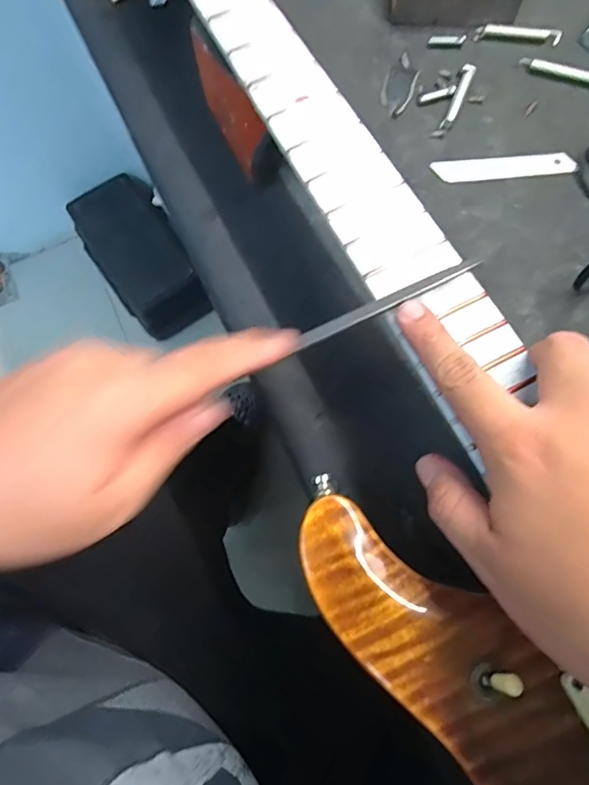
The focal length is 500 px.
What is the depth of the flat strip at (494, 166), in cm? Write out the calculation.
Edge pixels: (434, 173), (577, 163)
Real size ≈ 10.6 cm
Size in the image = √((577 - 434)² + (173 - 163)²) = 143 px
Depth = focal length × real size / size in the image = 500 × 10.6 / 143 = 37.1 cm
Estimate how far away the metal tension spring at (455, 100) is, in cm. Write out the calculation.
Edge pixels: (471, 64), (441, 136)
Real size ≈ 6.1 cm
Size in the image = √((471 - 441)² + (136 - 64)²) = 78 px
Depth = focal length × real size / size in the image = 500 × 6.1 / 78 = 39.1 cm
